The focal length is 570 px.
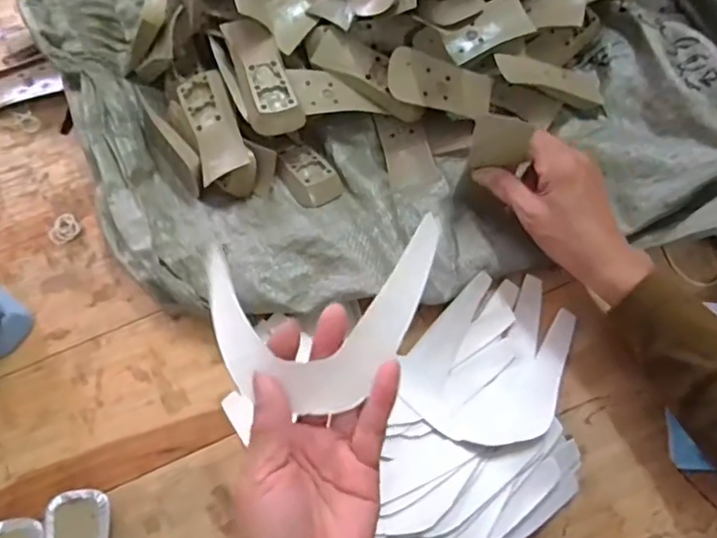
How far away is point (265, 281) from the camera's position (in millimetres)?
449

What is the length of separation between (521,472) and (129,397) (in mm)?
309

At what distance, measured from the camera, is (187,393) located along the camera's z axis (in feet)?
1.492

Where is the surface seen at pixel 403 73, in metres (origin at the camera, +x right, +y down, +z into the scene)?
(0.037, -0.163, 0.470)

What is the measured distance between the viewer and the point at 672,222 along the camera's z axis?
1.603 ft

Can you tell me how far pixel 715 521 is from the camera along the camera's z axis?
16.58 inches

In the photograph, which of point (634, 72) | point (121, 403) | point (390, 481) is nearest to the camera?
point (390, 481)

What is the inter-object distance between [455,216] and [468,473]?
21.0 centimetres

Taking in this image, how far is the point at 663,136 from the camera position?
1.613 feet

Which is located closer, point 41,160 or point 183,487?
point 183,487

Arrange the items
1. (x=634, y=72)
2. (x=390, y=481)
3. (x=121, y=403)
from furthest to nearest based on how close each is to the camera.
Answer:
(x=634, y=72)
(x=121, y=403)
(x=390, y=481)

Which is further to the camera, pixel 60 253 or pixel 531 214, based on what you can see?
pixel 60 253

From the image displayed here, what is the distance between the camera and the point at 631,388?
45.1cm

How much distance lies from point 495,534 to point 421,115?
0.337m

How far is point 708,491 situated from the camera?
0.429m

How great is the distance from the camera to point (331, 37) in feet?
1.590

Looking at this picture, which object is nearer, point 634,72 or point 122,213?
point 122,213

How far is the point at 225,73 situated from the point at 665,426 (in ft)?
1.503

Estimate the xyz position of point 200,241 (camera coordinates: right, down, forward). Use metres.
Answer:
(-0.130, -0.022, 0.464)

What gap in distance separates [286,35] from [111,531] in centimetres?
41.8

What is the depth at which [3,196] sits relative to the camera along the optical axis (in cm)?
51.1

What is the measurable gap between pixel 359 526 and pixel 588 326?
0.910ft

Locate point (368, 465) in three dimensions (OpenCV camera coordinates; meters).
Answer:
(0.005, 0.105, 0.301)
